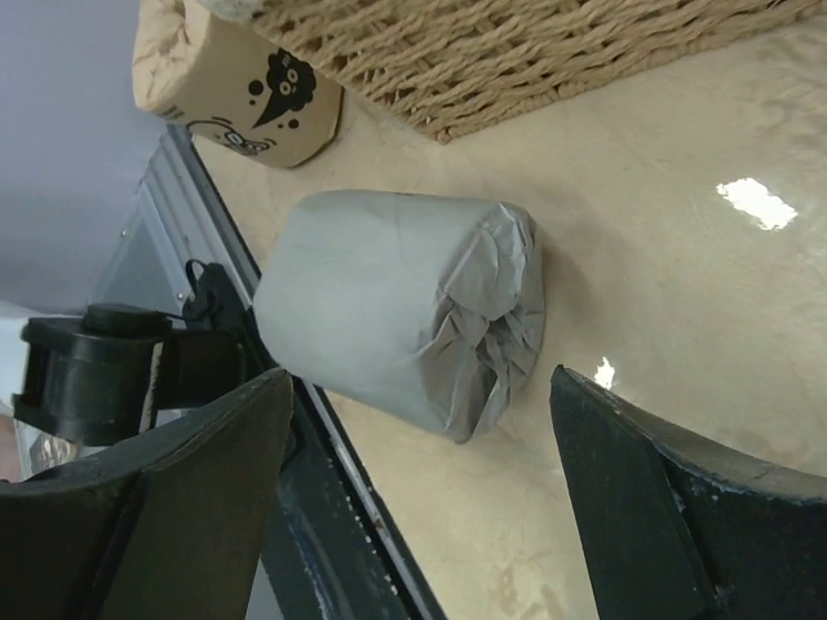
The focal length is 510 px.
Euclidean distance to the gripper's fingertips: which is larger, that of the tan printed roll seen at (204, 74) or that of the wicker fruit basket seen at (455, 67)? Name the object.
The tan printed roll.
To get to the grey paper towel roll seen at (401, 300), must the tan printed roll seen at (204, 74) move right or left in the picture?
Right.
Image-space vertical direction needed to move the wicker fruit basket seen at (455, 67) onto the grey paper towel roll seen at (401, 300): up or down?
Down.
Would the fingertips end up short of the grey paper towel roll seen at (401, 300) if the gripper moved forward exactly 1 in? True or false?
True.
